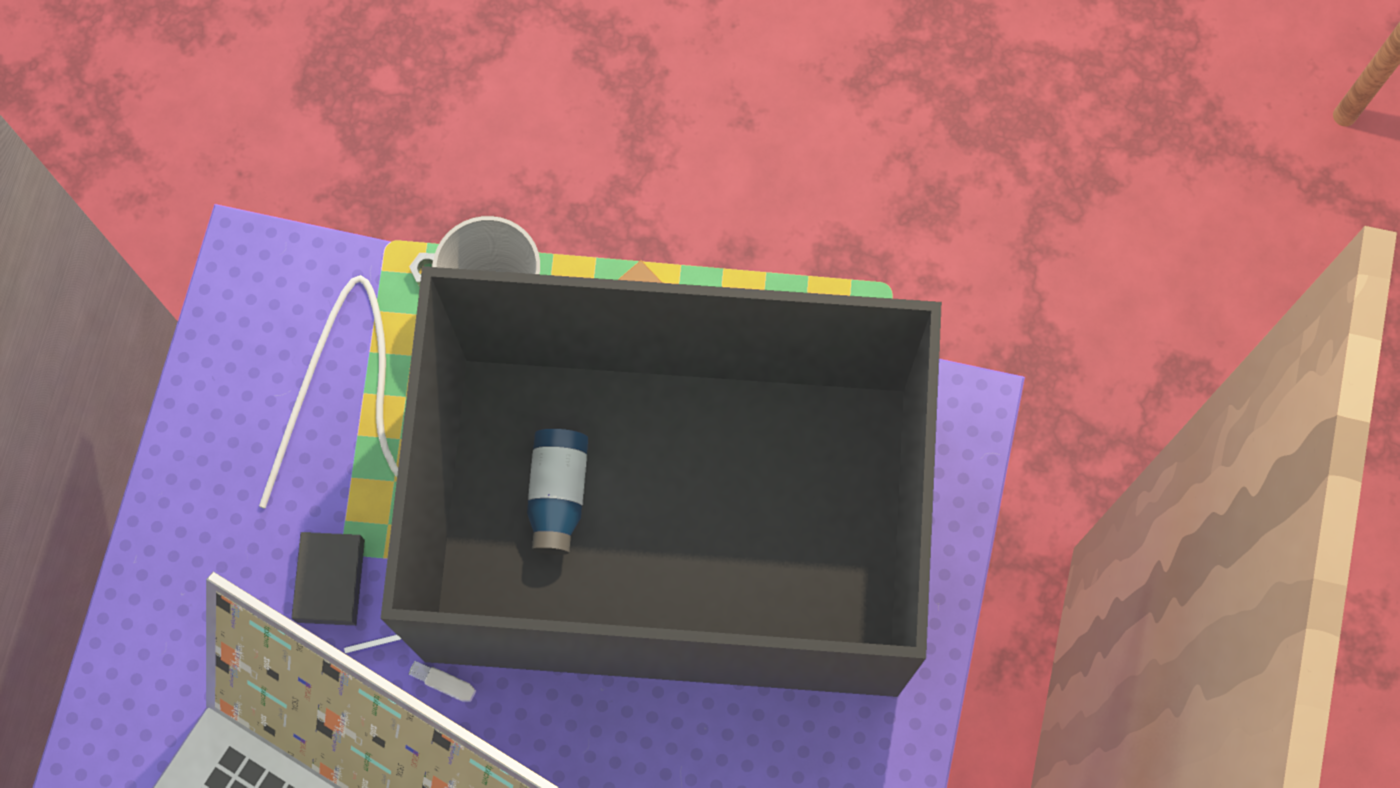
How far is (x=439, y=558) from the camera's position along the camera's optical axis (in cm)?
158.0

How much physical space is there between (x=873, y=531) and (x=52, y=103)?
1.298 meters

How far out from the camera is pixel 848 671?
1.458 metres

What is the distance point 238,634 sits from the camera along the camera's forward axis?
1.443 metres

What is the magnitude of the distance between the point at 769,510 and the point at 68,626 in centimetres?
83.5

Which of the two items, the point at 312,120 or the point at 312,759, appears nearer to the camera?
the point at 312,759

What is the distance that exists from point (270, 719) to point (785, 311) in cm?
50.5

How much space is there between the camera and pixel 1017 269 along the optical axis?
2.330 m

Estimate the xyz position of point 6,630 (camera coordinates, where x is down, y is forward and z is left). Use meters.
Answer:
(0.224, 1.876, 0.658)

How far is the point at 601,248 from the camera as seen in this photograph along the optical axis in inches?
92.14

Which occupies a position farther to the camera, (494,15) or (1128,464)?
(494,15)

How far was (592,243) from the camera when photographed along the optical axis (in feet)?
7.684

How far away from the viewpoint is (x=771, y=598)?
159.7cm

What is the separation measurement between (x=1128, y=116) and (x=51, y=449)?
129.6cm

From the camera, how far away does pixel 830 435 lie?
1.634 meters

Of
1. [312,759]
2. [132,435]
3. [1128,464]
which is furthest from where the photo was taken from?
[1128,464]

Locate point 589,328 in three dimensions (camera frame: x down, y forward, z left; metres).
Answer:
(-0.051, 1.539, 0.086)
